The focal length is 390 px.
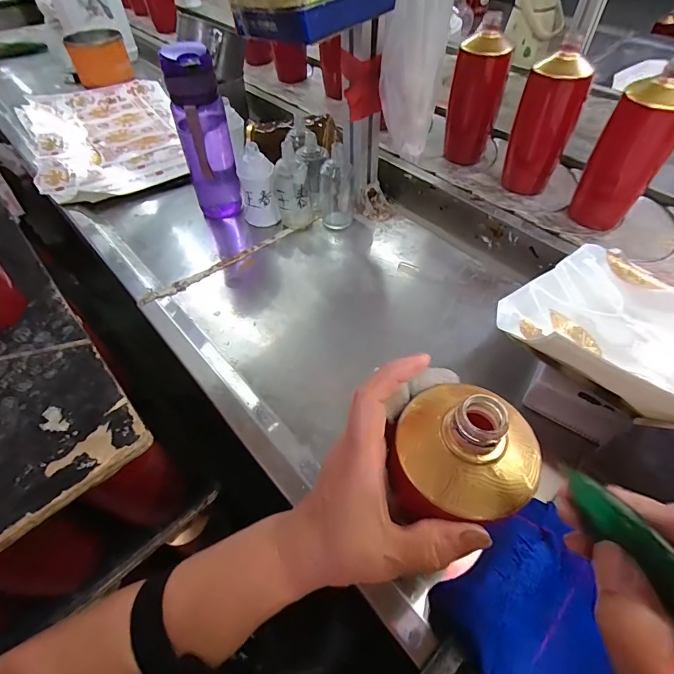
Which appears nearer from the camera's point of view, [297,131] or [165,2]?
[297,131]

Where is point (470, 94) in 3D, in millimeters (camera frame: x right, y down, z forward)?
(207, -375, 605)

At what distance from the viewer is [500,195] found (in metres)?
0.62

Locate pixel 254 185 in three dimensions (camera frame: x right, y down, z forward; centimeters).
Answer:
(-12.3, -22.6, 58.3)

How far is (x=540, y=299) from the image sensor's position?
0.43 m

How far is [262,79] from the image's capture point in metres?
0.93

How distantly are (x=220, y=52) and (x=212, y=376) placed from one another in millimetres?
640

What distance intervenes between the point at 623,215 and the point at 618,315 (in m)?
0.21

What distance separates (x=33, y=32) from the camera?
4.366 feet

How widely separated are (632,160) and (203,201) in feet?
1.97

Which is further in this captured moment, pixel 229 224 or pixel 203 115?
pixel 229 224

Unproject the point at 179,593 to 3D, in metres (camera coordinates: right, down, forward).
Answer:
(-0.097, 0.157, 0.240)

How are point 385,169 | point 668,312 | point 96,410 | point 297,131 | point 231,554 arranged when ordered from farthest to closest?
1. point 385,169
2. point 297,131
3. point 668,312
4. point 96,410
5. point 231,554

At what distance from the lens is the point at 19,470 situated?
1.034ft

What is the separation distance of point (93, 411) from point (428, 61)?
472mm

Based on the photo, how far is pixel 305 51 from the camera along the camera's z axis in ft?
2.89

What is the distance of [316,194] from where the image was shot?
609 millimetres

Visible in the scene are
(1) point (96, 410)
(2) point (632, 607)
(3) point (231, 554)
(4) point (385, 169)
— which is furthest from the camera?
(4) point (385, 169)

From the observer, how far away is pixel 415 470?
0.21 meters

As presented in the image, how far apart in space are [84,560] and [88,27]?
1160 millimetres

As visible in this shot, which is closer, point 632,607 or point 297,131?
point 632,607

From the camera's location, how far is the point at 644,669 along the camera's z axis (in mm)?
136

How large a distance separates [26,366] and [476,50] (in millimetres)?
702
